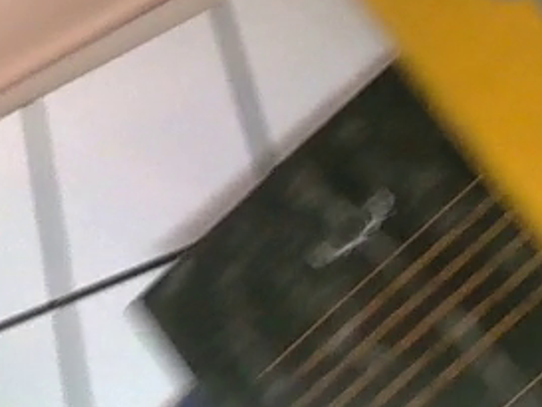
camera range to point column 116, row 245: 12.4 in
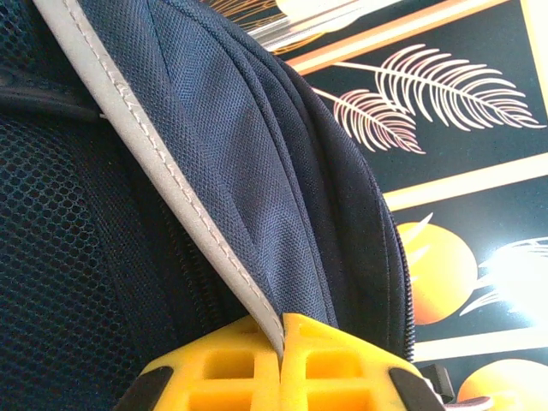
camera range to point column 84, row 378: 3.5 in
